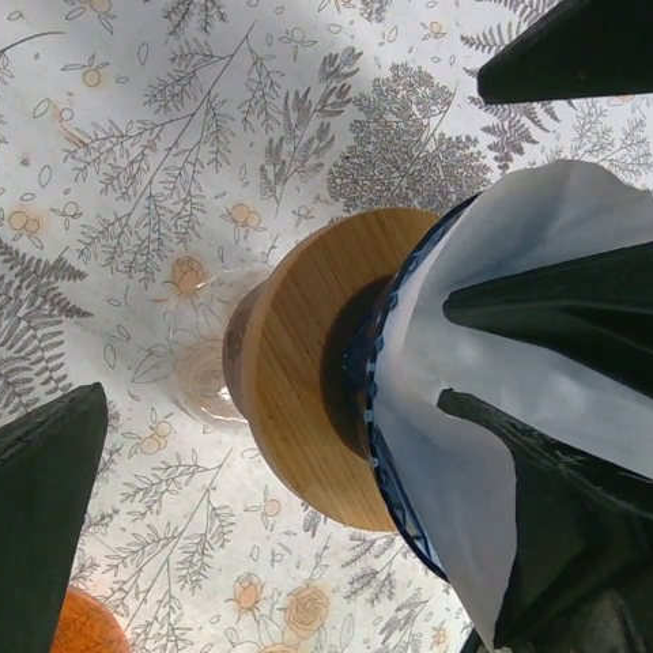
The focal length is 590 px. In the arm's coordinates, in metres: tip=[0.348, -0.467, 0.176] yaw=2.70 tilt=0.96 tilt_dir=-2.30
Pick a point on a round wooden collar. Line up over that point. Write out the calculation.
Round wooden collar: pixel (298, 395)
Where the gripper would land: (248, 401)
Offset right in the image ≈ 0.015 m
Offset up in the image ≈ 0.001 m
Image right, in the arm's axes = (cos(yaw), sin(yaw)) = (cos(2.70), sin(2.70)) = (-0.904, 0.427)
Image up, in the arm's axes = (-sin(yaw), cos(yaw)) = (-0.427, -0.904)
Move = offset right · image right + offset up · image up = 0.015 · (-0.904, 0.427) + 0.001 · (-0.427, -0.904) = (-0.014, 0.006) m
Target = tip + move = (0.348, -0.467) + (-0.014, 0.006) = (0.334, -0.461) m
Distance to move = √((-0.014)² + 0.006²) = 0.015 m
Lined up already (within 0.02 m)? 0.015 < 0.02, so yes
